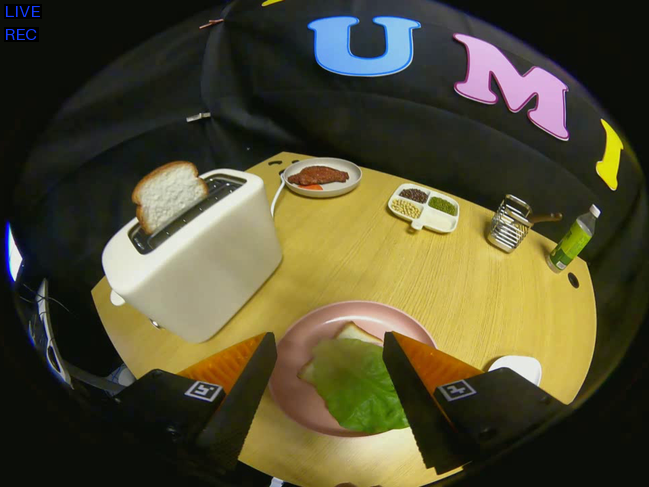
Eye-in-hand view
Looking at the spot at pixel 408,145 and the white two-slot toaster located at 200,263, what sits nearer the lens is the white two-slot toaster located at 200,263.
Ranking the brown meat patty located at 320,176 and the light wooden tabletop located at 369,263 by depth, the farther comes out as the brown meat patty.
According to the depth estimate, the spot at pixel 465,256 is 34.7 centimetres from the camera.
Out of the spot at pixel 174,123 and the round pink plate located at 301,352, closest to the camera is the round pink plate located at 301,352.
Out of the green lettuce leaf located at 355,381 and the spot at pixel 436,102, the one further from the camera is the spot at pixel 436,102.
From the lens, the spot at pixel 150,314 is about 15.8 centimetres away.
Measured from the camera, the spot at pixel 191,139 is 66.5 centimetres away.
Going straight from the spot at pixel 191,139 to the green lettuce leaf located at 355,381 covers 97.2 centimetres.
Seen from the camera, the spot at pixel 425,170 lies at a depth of 55.6 centimetres.
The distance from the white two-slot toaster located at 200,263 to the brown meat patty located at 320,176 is 42.0 centimetres.
